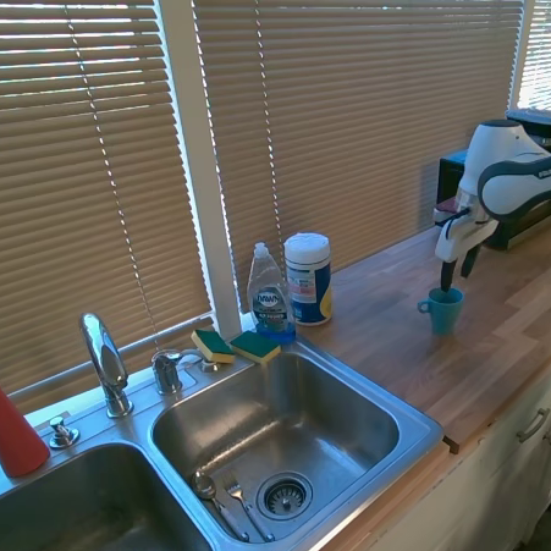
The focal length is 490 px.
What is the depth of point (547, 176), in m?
0.739
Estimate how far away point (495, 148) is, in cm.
85.8
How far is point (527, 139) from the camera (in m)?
0.847
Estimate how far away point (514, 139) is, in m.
0.848
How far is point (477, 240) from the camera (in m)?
1.006
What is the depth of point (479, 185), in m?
0.817
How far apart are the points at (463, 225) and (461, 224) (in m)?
0.005
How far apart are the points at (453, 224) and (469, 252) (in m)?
0.170
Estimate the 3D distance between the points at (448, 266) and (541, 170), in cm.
30.0
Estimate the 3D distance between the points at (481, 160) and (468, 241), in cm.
16.5
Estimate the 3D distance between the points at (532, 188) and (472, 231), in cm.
22.0
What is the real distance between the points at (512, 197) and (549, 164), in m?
0.071
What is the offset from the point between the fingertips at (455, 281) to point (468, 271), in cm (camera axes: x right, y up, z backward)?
3.3, 2.2, -1.4
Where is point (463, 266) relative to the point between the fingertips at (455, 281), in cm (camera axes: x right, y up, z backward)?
2.3, 3.3, -1.8
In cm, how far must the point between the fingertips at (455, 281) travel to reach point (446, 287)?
5.1
